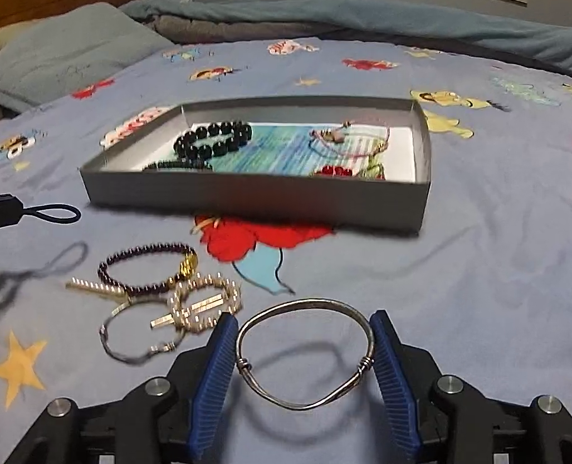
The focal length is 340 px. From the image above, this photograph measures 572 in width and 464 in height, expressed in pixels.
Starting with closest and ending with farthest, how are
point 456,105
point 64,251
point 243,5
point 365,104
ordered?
point 64,251 → point 365,104 → point 456,105 → point 243,5

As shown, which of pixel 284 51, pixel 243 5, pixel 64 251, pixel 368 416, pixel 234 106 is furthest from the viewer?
pixel 243 5

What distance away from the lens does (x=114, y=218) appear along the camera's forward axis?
0.266 meters

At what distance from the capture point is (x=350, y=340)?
0.147 metres

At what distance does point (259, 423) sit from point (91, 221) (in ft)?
0.768

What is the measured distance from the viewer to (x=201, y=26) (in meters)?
1.080

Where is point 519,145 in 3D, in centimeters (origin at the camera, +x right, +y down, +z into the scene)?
(26.5, -10.1, 31.6)

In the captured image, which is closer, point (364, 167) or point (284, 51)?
point (364, 167)

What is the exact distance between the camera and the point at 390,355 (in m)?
0.090

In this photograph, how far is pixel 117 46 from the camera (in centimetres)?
90.8

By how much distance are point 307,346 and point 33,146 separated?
56.7cm

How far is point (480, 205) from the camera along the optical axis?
229mm

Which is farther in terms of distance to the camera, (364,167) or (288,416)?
(364,167)

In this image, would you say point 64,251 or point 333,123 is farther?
point 333,123

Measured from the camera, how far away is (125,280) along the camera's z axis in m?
0.202

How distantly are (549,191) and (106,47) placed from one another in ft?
3.850

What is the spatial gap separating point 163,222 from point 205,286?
0.086 m

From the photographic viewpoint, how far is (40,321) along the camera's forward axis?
0.561 feet

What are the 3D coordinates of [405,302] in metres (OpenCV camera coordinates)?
(0.060, 0.036, 0.163)

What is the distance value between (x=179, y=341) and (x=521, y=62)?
1.181 metres

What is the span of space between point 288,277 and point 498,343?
0.116 metres

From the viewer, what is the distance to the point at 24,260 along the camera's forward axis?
0.228 metres

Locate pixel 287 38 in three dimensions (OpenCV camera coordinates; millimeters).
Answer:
(-2, -658, 1035)
